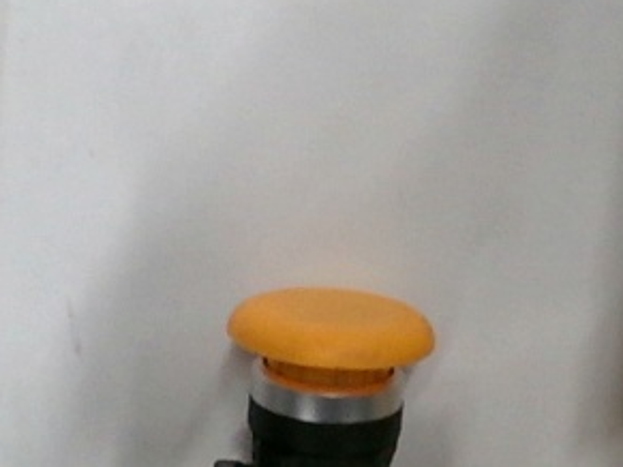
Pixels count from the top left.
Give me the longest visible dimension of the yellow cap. roughly 40 mm
